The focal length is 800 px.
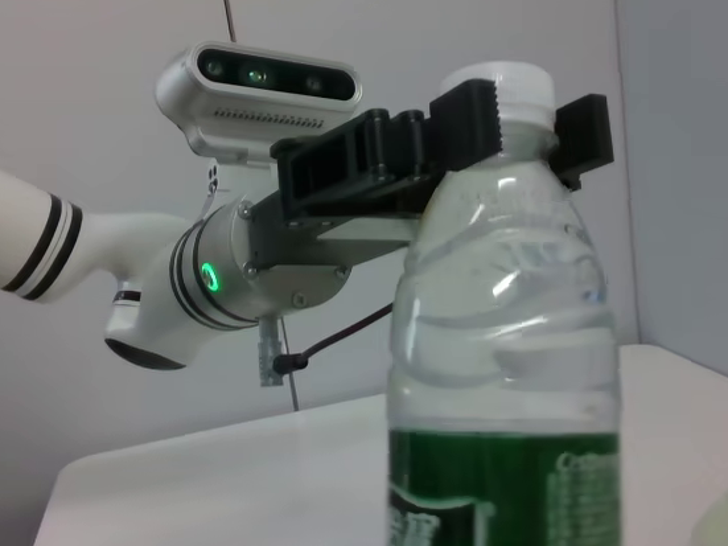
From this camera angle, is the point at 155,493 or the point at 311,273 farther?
the point at 155,493

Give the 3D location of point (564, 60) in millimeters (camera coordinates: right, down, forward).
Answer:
(196, -208, 783)

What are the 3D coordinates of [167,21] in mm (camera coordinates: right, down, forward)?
(-170, -217, 694)

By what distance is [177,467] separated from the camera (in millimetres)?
675

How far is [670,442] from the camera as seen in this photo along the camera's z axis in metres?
0.608

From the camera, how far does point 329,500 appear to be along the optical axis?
1.922 ft

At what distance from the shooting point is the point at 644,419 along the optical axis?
653 mm

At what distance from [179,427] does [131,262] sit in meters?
0.406

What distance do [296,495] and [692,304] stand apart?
411 millimetres

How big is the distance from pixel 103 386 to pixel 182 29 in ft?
1.082

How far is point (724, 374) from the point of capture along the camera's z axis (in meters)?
0.724

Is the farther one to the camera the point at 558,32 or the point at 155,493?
the point at 558,32

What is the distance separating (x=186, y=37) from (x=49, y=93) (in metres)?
0.125

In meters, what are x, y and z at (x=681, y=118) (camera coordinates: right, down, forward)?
(0.281, -0.137, 0.714)

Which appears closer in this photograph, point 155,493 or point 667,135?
point 155,493

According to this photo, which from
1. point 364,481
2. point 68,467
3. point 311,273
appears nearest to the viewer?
point 311,273

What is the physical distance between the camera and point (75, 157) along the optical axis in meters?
0.698

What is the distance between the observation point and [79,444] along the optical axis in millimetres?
744

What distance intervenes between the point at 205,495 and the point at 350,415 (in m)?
0.169

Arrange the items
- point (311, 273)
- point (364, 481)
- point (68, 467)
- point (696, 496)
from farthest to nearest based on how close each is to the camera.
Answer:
point (68, 467), point (364, 481), point (696, 496), point (311, 273)

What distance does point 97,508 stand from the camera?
0.621 metres

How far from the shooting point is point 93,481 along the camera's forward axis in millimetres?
669

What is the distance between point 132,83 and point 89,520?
1.184ft
